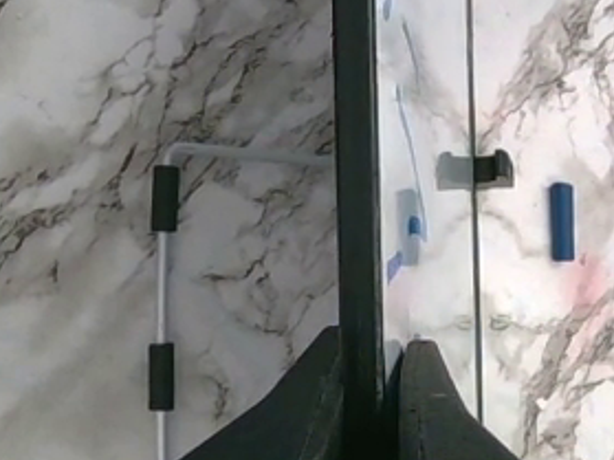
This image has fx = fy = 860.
From the camera's point of view, is the spot at (45, 265) or the spot at (315, 14) farther away? Format: JSON

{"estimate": "spot at (315, 14)"}

From the camera's point of view, is the spot at (386, 375) or the spot at (148, 97) farther away? Format: JSON

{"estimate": "spot at (148, 97)"}

From the camera's point of view, is the spot at (500, 104) or the spot at (408, 357) farther away? Format: JSON

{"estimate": "spot at (500, 104)"}

